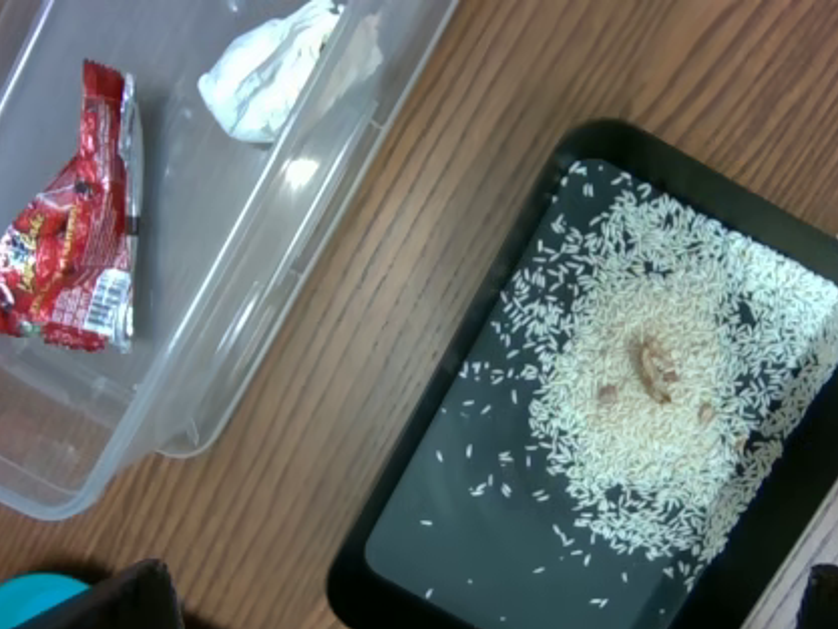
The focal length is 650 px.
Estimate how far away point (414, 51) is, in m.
0.316
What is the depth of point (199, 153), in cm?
32.8
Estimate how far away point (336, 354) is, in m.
0.342
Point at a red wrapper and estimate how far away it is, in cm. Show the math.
Location: (55, 280)
Endpoints: (45, 340), (100, 64)
Span in pixels = sqrt((100 - 45)**2 + (340 - 64)**2) = 281 px
Physical span ~ 13.1 cm
Distance = focal length * physical span / span in pixels = 650 * 13.1 / 281 = 30.3 cm
